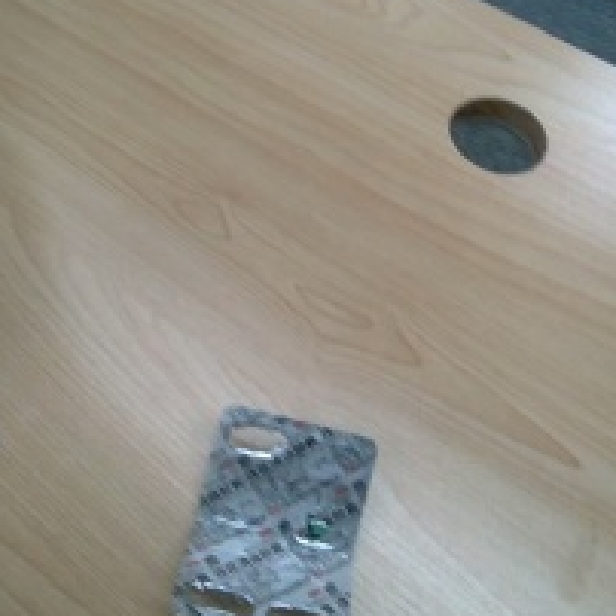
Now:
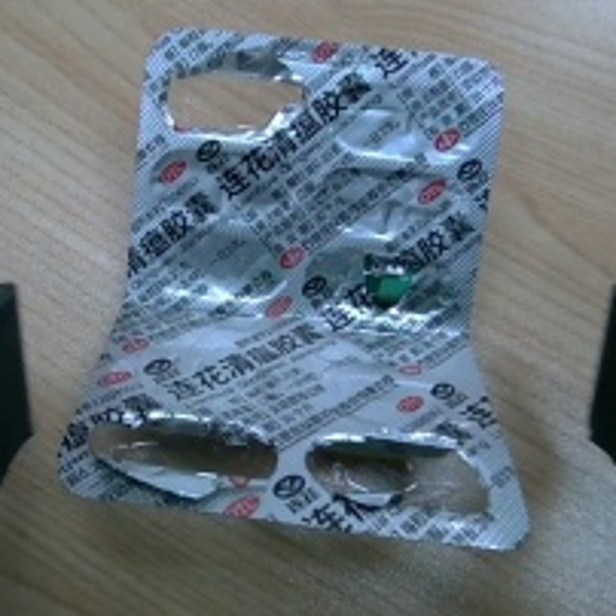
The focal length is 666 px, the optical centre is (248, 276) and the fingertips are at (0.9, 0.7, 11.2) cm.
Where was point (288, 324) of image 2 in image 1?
[269, 541]
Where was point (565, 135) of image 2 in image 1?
[423, 455]
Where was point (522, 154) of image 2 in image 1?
[399, 462]
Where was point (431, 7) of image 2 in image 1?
[368, 369]
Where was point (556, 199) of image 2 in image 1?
[410, 490]
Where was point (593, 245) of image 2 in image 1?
[422, 515]
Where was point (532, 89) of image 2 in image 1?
[410, 426]
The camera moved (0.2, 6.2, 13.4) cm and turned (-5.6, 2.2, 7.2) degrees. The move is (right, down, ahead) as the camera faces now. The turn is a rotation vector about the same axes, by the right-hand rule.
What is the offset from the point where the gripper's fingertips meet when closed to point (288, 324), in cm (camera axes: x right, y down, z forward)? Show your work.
Match in image 1: (269, 541)
Lens distortion: small
Without the rotation = (269, 541) rotated by (5.6, -2.2, -7.2) degrees = (271, 465)
Parallax in y = 465 − 324 = 141 px
Pixels from centre = 465 − 276 = 189 px
Depth = (focal length × move down − pixels from centre × move ahead) ÷ parallax = (666 × 6.2 − 189 × 13.4) ÷ 141 = (4129.2 − 2532.6) ÷ 141 = 1596.6 ÷ 141 = 11.3 cm
Right of the camera = (x − centre x) × depth ÷ focal length = (288 − 248) × 11.3 ÷ 666 = 0.7 cm
Down from the camera = (y − centre y) × depth ÷ focal length = (324 − 276) × 11.3 ÷ 666 = 0.8 cm
From the fingertips = (right, down, depth) − fingertips = (0.7, 0.8, 11.3) − (0.9, 0.7, 11.2) = (-0.2, 0.1, 0.1) cm
Would the fingertips close on that exact spot? yes
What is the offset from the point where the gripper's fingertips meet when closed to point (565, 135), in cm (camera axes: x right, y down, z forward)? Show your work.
Match in image 1: (423, 455)
Lens distortion: small
Without the rotation = (423, 455) rotated by (5.6, -2.2, -7.2) degrees = (409, 365)
Parallax in y = 365 − 135 = 230 px
Pixels from centre = 365 − 276 = 89 px
Depth = (focal length × move down − pixels from centre × move ahead) ÷ parallax = (666 × 6.2 − 89 × 13.4) ÷ 230 = (4129.2 − 1192.6) ÷ 230 = 2936.6 ÷ 230 = 12.8 cm
Right of the camera = (x − centre x) × depth ÷ focal length = (565 − 248) × 12.8 ÷ 666 = 6.1 cm
Down from the camera = (y − centre y) × depth ÷ focal length = (135 − 276) × 12.8 ÷ 666 = -2.7 cm
From the fingertips = (right, down, depth) − fingertips = (6.1, -2.7, 12.8) − (0.9, 0.7, 11.2) = (5.2, -3.4, 1.6) cm
Would the fingertips close on that exact spot? no
